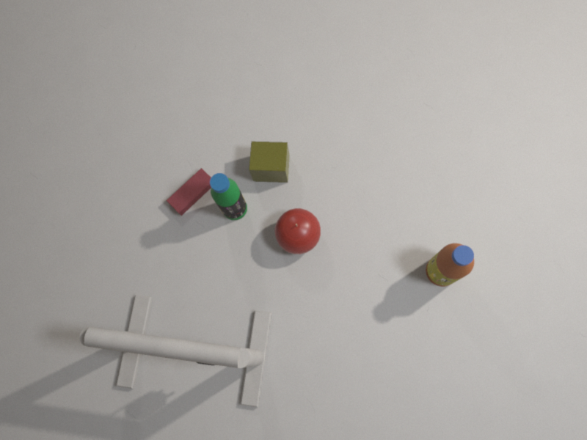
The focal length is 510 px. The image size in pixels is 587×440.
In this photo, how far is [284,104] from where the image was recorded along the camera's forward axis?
1.02m

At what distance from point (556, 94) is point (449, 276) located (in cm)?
46.1

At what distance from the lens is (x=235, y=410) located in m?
0.87

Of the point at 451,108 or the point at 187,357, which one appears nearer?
the point at 187,357

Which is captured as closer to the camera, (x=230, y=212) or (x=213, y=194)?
(x=213, y=194)

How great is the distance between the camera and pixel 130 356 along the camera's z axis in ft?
2.93

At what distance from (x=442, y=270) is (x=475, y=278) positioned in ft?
0.43

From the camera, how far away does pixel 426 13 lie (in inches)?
41.42

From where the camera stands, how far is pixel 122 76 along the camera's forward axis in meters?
1.05

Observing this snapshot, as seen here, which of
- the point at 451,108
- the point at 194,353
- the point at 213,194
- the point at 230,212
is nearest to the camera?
the point at 194,353

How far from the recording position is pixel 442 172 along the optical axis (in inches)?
37.82

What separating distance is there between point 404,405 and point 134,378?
46.6cm

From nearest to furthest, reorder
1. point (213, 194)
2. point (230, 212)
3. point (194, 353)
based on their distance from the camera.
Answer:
point (194, 353) < point (213, 194) < point (230, 212)

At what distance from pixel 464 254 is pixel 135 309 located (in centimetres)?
57.3

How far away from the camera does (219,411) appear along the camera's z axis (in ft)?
2.86

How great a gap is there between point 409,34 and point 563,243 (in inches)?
19.94

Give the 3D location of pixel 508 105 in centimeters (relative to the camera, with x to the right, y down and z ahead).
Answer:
(41.9, -22.2, 98.8)

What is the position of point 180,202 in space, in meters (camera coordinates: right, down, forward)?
(-0.212, -0.032, 0.951)

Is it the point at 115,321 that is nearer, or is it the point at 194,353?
the point at 194,353

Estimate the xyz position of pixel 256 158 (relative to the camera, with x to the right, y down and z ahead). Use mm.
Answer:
(-67, -112, 921)

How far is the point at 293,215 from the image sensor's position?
88.0 centimetres

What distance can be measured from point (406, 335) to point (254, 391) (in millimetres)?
279

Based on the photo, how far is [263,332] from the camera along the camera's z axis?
35.06 inches
